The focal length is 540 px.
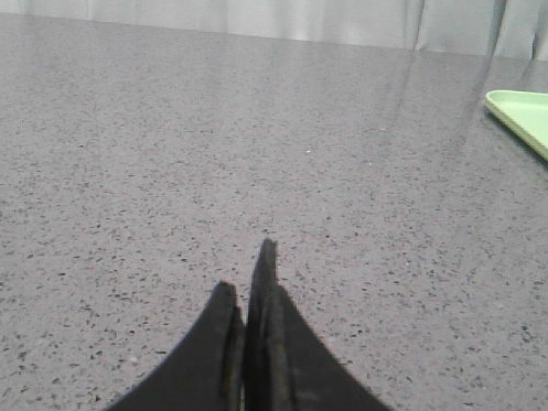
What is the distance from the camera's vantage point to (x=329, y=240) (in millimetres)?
283

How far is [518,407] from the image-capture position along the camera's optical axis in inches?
7.79

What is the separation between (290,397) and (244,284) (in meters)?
0.17

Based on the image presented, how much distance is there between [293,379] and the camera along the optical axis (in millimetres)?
79

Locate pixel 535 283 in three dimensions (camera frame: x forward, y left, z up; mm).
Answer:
(268, -126, -38)

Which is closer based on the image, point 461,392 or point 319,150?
point 461,392

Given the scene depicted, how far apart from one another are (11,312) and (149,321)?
5.4cm

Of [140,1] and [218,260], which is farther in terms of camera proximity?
[140,1]

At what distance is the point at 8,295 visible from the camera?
8.72 inches

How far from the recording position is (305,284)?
248mm

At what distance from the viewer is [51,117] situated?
400mm

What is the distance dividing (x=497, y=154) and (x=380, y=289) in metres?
0.22

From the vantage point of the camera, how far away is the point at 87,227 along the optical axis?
27.2 cm

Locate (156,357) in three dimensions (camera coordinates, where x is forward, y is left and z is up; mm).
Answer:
(200, 44, -56)

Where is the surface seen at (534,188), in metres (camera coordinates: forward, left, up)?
(0.366, -0.172, 0.011)

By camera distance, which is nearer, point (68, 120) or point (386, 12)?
point (68, 120)

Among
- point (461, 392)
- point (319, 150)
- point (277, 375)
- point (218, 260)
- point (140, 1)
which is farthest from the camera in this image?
point (140, 1)

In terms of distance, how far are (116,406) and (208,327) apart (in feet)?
0.10

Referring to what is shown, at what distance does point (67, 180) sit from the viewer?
315 millimetres

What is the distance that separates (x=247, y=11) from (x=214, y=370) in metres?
0.70

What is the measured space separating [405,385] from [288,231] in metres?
0.11

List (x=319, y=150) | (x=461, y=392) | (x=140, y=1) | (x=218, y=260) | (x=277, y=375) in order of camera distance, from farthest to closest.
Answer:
(x=140, y=1)
(x=319, y=150)
(x=218, y=260)
(x=461, y=392)
(x=277, y=375)

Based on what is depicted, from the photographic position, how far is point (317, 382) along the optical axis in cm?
7.9
